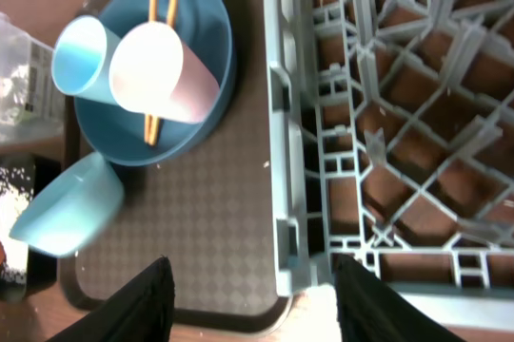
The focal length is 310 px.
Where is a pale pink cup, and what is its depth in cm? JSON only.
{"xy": [165, 85], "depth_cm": 24.9}
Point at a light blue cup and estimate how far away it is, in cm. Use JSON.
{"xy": [67, 215], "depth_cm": 29.2}
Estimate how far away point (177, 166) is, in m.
0.337
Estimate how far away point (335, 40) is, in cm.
27.9
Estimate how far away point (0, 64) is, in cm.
35.3
